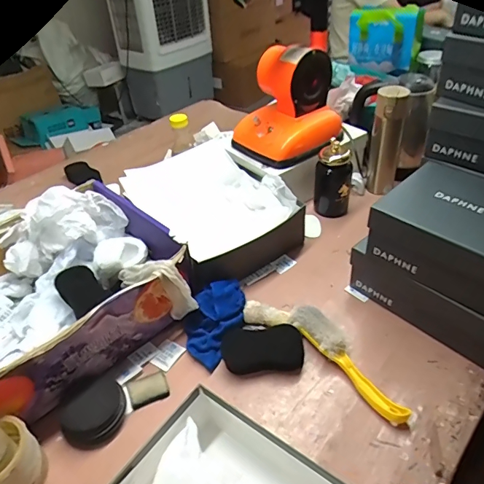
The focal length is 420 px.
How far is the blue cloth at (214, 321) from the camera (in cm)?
71.7
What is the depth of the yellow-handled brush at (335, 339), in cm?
64.5
